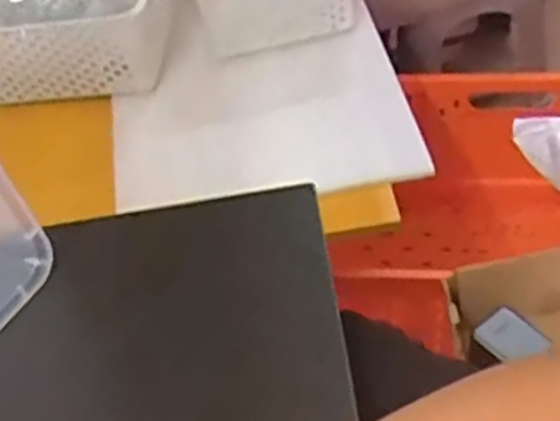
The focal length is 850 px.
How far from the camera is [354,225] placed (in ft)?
2.766

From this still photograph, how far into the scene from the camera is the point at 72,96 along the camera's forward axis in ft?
3.214

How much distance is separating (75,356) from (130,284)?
0.057 m

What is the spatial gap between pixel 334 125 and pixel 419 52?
86.5 cm

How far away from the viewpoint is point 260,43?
37.20 inches

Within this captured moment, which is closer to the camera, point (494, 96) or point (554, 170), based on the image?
point (554, 170)

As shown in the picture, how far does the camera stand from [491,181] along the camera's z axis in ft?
4.593

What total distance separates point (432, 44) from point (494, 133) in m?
0.402

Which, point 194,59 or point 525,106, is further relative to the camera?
point 525,106

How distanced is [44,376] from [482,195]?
3.350ft

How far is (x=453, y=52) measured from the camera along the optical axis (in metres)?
1.711

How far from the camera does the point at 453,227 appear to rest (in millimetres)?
1417

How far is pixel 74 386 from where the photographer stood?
1.731 feet

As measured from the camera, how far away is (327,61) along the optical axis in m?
0.916

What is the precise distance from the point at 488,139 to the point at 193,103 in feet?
1.783

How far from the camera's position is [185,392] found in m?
0.521

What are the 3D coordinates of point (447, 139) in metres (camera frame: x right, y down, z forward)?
(0.268, -0.114, 1.348)

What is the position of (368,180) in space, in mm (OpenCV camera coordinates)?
(91, -31, 866)

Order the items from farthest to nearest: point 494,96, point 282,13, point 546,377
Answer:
point 494,96 → point 282,13 → point 546,377

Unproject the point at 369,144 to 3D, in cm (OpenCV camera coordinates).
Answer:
(9.2, -6.7, 86.7)

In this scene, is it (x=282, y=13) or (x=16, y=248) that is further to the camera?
(x=282, y=13)

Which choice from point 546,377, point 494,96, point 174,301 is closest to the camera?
point 546,377

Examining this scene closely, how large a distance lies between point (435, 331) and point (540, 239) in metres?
0.438
